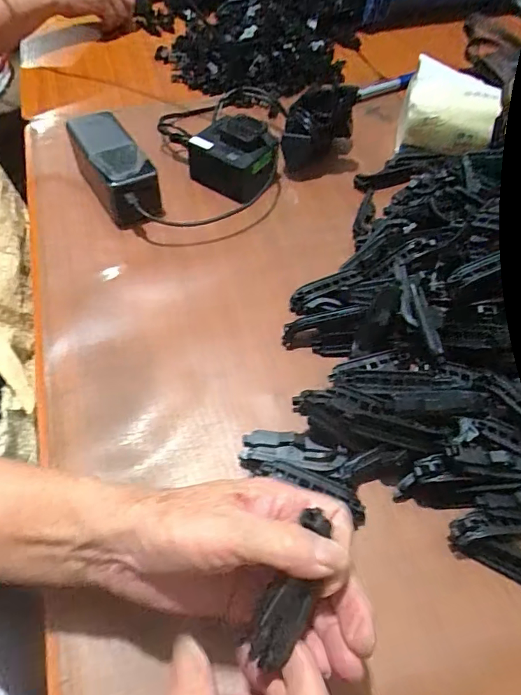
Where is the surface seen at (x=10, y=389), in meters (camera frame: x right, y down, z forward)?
(-0.198, 0.033, 0.374)

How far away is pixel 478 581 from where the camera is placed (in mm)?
307

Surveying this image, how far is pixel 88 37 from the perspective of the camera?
0.77 meters

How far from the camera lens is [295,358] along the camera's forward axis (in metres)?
0.41

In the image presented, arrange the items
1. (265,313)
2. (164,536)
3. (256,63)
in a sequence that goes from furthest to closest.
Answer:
(256,63), (265,313), (164,536)

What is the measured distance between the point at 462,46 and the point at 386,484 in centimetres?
68.0

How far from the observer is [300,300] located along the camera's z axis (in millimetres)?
432

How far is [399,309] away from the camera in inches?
15.20

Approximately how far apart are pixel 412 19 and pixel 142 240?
0.72 meters

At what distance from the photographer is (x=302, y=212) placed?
52.3 cm

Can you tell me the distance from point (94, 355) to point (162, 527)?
217 millimetres

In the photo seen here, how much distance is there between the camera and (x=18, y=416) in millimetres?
371

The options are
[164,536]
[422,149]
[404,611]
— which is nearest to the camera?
[164,536]

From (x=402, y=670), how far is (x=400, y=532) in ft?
0.26

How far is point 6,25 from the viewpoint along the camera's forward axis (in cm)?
67.9

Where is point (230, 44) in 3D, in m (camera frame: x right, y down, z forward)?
(-0.042, -0.433, 0.676)

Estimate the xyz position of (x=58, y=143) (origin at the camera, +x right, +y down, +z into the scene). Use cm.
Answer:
(-24.6, -24.8, 57.5)

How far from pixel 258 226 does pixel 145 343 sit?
0.19 meters

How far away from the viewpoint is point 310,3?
0.80 metres

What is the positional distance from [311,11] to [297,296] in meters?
0.63

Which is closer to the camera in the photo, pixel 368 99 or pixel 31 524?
pixel 31 524

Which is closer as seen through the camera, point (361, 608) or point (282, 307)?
point (361, 608)

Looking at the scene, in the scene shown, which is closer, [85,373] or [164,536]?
[164,536]
